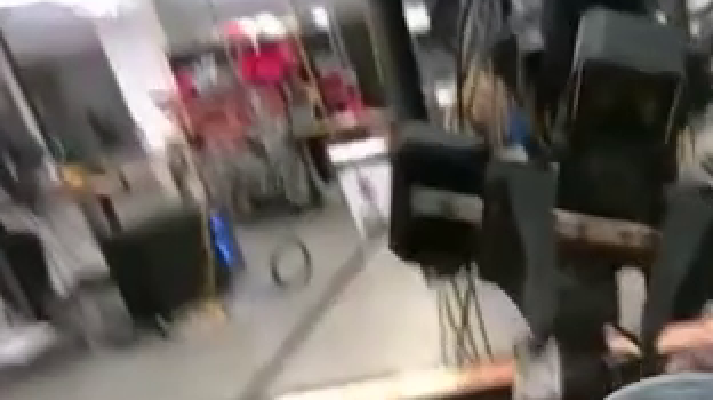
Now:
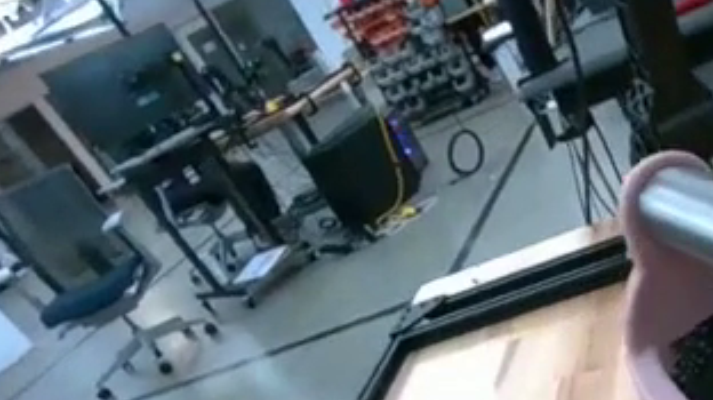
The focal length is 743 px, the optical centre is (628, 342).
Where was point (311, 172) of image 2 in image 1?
[107, 255]
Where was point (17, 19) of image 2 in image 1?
out of view
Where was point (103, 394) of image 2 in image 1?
out of view
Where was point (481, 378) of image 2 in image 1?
out of view
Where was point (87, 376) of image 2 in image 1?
out of view
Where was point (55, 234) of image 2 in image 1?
out of view
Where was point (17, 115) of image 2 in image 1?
out of view
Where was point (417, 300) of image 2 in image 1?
out of view
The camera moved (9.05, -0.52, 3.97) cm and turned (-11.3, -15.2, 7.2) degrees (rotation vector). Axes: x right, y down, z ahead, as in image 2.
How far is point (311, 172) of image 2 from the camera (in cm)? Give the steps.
Match in image 1: (107, 255)
Lens distortion: too large to triangulate
Depth by eye ≈ 440.6 cm
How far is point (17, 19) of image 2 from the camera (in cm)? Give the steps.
Match in image 1: out of view, so can't triangulate
Depth by eye ≈ 461.8 cm
